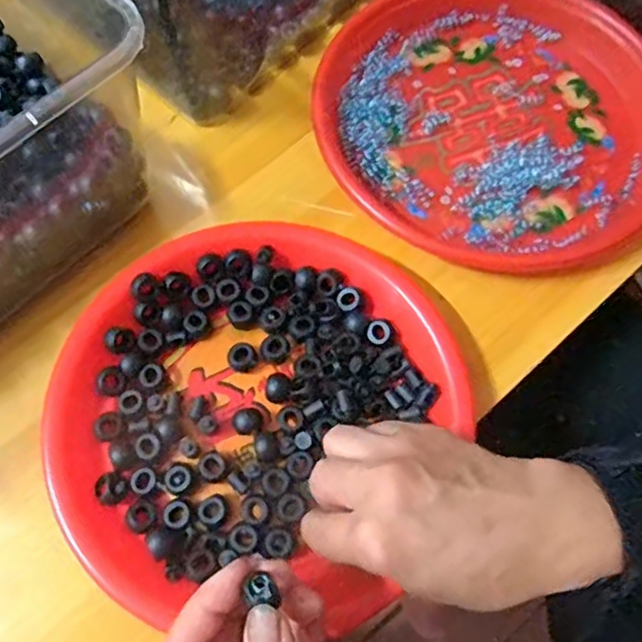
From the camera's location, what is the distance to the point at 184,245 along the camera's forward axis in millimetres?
374

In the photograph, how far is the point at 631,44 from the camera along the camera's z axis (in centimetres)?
44.4

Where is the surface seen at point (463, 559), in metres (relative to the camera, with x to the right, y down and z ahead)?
(0.057, 0.096, 0.250)

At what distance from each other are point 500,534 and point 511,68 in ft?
1.148

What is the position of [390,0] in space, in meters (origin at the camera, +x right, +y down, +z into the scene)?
(0.050, -0.234, 0.454)

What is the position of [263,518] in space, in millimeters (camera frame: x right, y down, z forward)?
(-31, 106, 326)

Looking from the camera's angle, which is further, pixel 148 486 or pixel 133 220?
pixel 133 220

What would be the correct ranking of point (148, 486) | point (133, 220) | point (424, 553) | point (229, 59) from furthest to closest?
1. point (229, 59)
2. point (133, 220)
3. point (148, 486)
4. point (424, 553)

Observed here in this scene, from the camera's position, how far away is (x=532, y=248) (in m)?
0.402

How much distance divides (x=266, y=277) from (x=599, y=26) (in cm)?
30.8

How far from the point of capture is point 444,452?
0.280 meters

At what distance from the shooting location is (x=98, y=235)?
0.376m

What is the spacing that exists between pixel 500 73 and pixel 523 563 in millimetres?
350

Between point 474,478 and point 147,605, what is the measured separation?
0.563 feet

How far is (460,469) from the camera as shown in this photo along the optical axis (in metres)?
0.272

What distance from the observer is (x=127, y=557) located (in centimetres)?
31.3

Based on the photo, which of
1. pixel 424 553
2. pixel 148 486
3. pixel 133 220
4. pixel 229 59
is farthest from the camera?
pixel 229 59

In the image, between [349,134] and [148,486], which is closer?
[148,486]

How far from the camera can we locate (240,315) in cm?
36.9

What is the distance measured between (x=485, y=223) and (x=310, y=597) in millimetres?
257

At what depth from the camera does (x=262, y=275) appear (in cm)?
37.4

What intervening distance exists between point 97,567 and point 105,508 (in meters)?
0.030

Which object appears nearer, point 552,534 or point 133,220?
point 552,534
